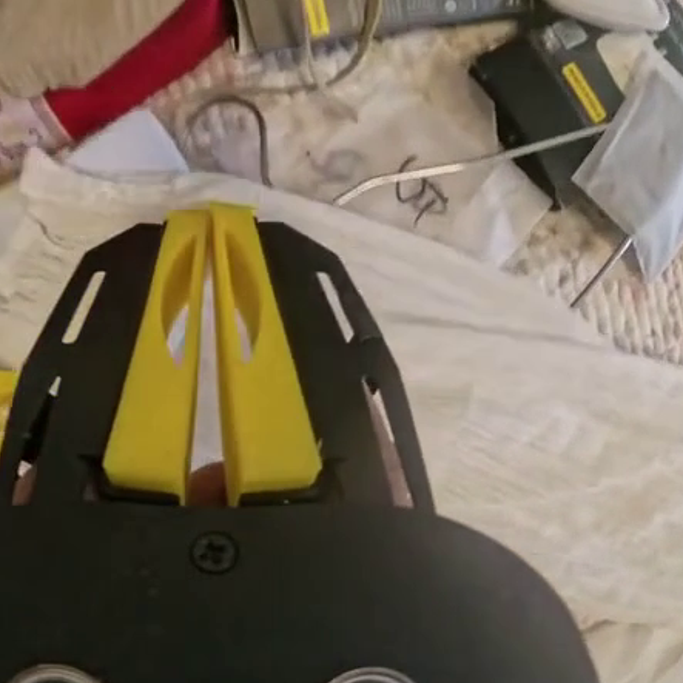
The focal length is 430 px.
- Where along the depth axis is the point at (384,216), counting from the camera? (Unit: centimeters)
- Close to 26.7 cm.
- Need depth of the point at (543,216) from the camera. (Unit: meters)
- Close to 0.280 m.
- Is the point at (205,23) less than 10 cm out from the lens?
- No.
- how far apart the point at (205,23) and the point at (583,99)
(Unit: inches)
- Best guess: 10.2 in.
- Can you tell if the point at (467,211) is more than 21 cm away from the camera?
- Yes.
